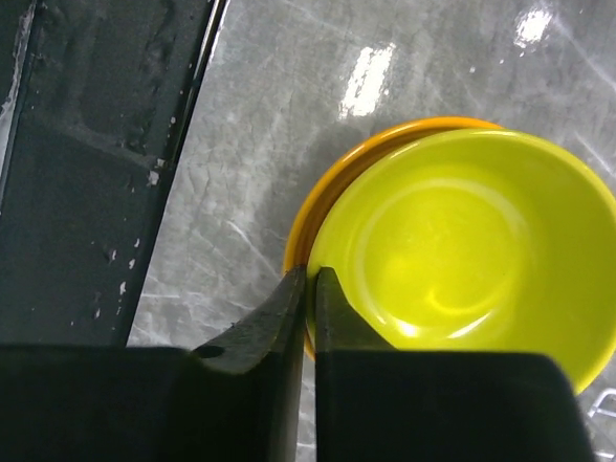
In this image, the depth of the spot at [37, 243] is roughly 19.5 centimetres.
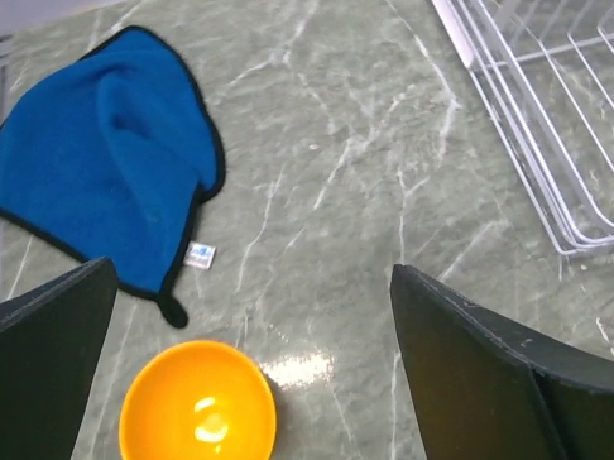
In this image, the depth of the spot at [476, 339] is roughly 9.1 centimetres.
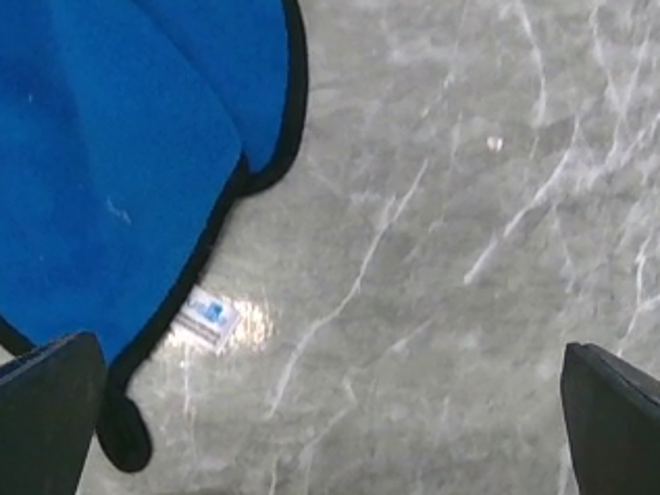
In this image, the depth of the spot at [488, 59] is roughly 38.1 centimetres.
